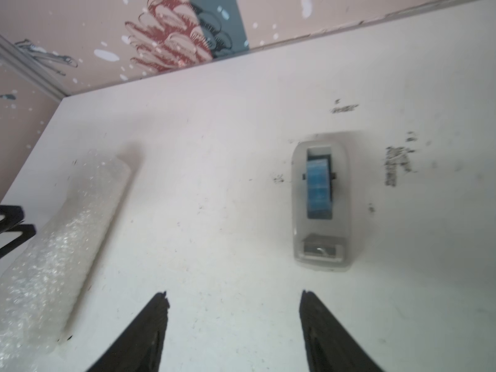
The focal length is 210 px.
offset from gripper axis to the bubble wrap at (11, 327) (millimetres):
274 to the left, then 173 down
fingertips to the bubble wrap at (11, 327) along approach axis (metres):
0.090
